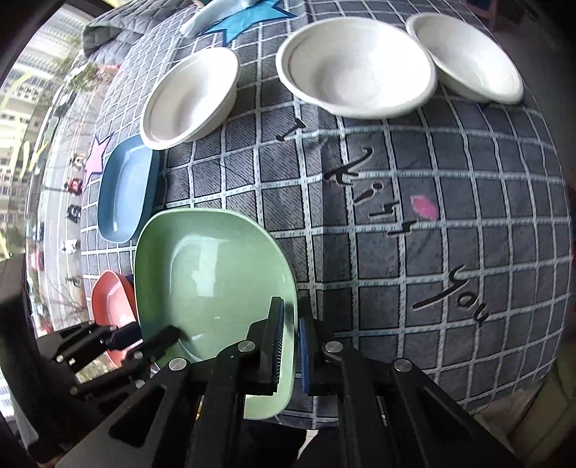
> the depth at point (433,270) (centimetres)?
16.4 cm.
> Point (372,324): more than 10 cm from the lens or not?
Yes.
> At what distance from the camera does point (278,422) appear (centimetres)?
19.3 cm.
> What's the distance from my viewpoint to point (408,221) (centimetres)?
17.0 cm.
